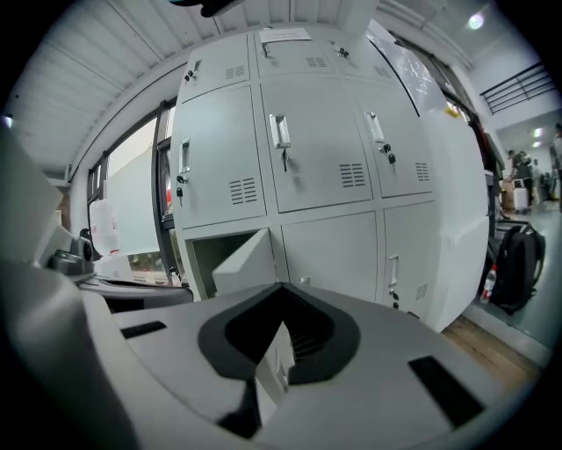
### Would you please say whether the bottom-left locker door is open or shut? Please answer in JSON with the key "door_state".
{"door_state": "open"}

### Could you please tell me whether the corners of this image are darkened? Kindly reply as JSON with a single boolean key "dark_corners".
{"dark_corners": true}

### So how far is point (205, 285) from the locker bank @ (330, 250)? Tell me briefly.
approx 40.7 centimetres

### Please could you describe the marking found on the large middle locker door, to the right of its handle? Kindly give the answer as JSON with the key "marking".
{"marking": "rows of short horizontal vent slots"}

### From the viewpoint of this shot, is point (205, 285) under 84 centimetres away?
Yep

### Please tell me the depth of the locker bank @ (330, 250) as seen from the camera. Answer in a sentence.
I'd estimate 33.8 centimetres.

